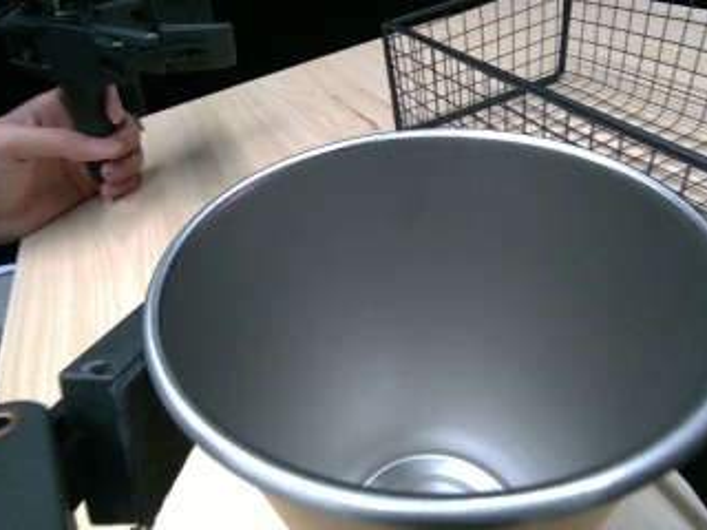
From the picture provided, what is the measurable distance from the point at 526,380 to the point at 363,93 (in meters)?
0.360

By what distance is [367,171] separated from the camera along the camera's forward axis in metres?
0.100

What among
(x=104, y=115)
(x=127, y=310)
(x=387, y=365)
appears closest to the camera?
(x=387, y=365)

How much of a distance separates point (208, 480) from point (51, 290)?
0.177 metres

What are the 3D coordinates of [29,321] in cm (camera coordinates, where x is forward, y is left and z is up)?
(26.7, 17.7, -3.1)

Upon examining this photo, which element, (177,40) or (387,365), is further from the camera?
(177,40)

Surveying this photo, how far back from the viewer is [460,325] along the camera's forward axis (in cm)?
11.8

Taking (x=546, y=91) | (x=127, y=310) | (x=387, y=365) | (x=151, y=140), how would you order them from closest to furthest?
1. (x=387, y=365)
2. (x=546, y=91)
3. (x=127, y=310)
4. (x=151, y=140)

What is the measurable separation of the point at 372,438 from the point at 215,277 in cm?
6.9

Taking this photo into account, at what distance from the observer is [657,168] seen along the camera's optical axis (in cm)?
26.6

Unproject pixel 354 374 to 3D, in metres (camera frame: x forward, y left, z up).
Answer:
(0.119, 0.000, -0.027)

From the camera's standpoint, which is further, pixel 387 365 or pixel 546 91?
pixel 546 91

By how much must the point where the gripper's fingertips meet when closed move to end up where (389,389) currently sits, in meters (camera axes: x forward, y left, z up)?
(0.015, 0.003, -0.027)

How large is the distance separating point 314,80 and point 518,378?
419 mm

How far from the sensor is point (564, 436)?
9.7 cm

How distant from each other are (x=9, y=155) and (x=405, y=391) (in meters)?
0.287

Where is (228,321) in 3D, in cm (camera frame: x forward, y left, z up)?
(8.7, 2.2, -1.0)

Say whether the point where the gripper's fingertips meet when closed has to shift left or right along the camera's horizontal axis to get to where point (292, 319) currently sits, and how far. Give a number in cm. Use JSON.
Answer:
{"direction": "left", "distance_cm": 2.5}

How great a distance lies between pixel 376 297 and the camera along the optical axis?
0.380 feet

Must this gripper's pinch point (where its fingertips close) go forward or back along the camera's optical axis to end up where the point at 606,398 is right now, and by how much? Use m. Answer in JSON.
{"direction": "back", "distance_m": 0.026}

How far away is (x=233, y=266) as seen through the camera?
8.9cm

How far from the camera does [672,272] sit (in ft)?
0.239

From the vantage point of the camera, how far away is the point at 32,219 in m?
0.335

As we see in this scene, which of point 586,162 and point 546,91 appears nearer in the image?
point 586,162

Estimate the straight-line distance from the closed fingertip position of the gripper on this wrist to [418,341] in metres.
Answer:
0.018

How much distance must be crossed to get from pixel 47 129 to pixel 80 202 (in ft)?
0.254

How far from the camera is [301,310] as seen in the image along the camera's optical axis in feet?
0.336
